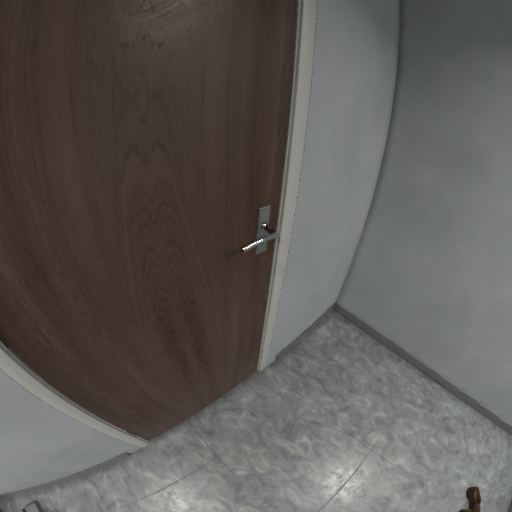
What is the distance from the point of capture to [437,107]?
2.152ft

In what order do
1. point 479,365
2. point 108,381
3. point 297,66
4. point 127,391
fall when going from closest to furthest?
point 297,66
point 108,381
point 127,391
point 479,365

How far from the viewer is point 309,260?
0.922m

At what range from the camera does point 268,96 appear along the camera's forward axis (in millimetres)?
415

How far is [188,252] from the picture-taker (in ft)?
1.612

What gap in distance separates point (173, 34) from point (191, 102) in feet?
0.448

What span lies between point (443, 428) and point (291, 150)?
1.849 meters

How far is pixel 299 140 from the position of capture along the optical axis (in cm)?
53.1

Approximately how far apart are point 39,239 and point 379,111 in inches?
47.77

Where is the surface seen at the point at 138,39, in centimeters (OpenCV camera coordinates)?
(-17.9, -33.0, 19.4)

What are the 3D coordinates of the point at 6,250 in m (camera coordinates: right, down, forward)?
(-0.401, -0.009, 0.200)

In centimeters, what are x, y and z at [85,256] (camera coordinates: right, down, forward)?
(-30.4, 0.1, 32.2)

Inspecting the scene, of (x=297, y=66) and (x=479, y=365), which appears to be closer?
(x=297, y=66)

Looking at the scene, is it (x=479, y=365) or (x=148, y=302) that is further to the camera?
(x=479, y=365)

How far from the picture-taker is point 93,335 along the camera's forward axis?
394mm

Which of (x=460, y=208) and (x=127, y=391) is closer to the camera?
(x=127, y=391)

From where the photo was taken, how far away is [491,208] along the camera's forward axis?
2.073 ft

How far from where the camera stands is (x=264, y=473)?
0.755 metres

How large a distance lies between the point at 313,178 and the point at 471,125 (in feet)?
2.928

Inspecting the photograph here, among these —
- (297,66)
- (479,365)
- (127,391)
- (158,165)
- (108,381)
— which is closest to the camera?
(158,165)

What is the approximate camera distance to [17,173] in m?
0.176

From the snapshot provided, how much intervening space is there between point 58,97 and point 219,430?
1394 mm

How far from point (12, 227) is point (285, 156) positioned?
0.614m
